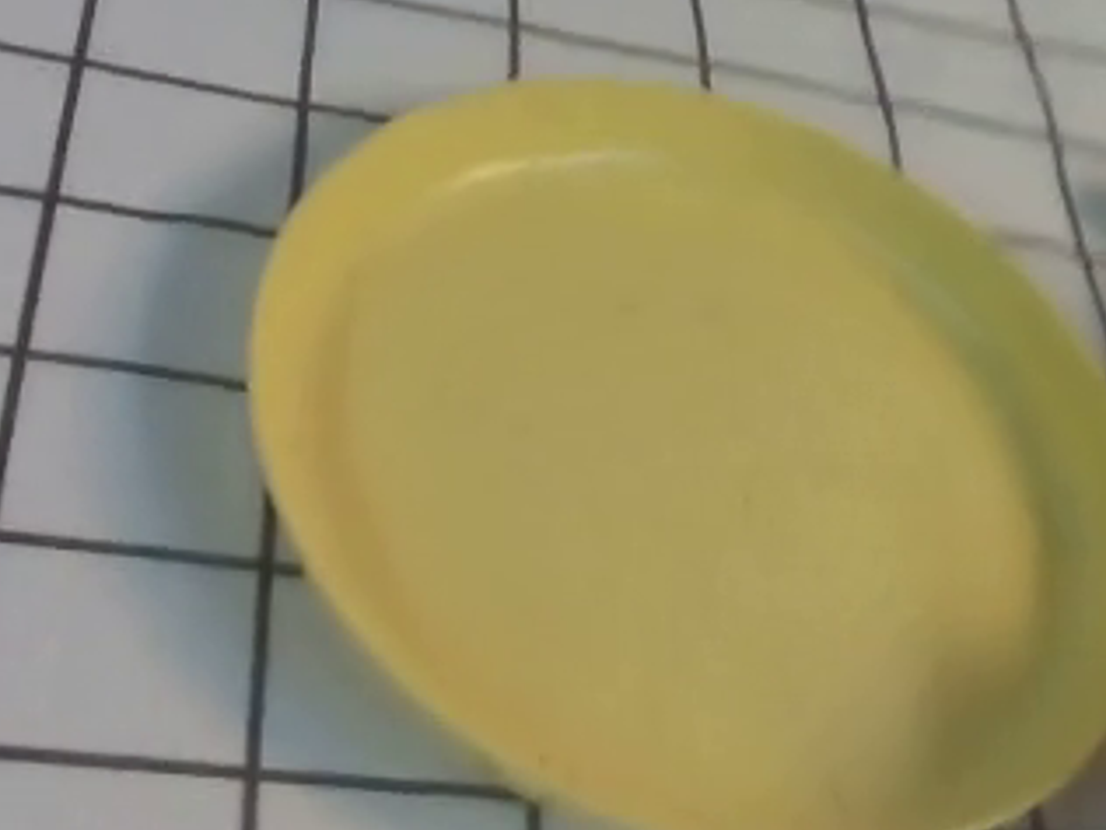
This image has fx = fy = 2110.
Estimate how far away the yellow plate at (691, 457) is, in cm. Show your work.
Physical size ≈ 18.4 cm
Edges: (341, 161), (1066, 783)
Apparent size = sqrt((1066 - 341)^2 + (783 - 161)^2) = 955 px
Depth = focal length * physical size / apparent size = 2110 * 18.4 / 955 = 40.7 cm
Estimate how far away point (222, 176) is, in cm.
43.2
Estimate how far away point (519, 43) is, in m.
0.493
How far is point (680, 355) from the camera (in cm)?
43.4
